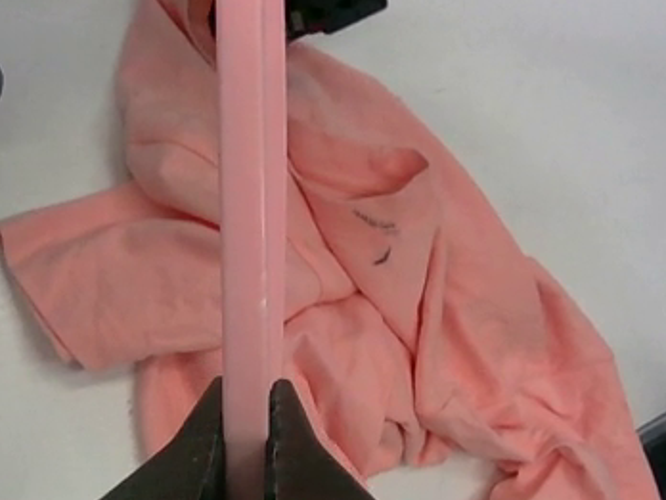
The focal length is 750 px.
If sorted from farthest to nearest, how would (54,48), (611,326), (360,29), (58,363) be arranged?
(611,326) → (360,29) → (54,48) → (58,363)

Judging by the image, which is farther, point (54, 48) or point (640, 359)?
point (640, 359)

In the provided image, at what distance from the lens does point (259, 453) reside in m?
0.105

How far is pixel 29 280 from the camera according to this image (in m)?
0.344

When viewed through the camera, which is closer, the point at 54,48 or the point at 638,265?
the point at 54,48

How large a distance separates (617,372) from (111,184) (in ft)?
1.138

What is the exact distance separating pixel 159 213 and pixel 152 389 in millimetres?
91

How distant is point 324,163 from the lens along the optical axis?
40.5 cm

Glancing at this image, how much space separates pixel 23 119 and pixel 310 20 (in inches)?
6.10

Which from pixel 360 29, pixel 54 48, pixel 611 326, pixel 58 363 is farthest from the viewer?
pixel 611 326

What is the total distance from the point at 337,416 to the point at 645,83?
45.4 cm

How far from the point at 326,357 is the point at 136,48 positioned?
19.8 cm

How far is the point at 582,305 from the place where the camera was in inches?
21.79

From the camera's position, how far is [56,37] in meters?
0.401

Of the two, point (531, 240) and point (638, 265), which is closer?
point (531, 240)

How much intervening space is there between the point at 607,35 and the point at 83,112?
461 millimetres

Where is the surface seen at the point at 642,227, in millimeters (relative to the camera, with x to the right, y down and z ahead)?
(246, -17, 613)

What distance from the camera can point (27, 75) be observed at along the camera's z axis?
38.6 centimetres

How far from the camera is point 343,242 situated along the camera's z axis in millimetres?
401

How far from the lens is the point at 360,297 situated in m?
0.412

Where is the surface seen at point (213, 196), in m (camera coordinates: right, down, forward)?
(-0.059, -0.026, 0.368)

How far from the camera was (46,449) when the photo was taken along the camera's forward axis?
0.339 metres

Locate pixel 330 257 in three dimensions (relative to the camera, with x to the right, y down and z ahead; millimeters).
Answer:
(-2, 5, 402)
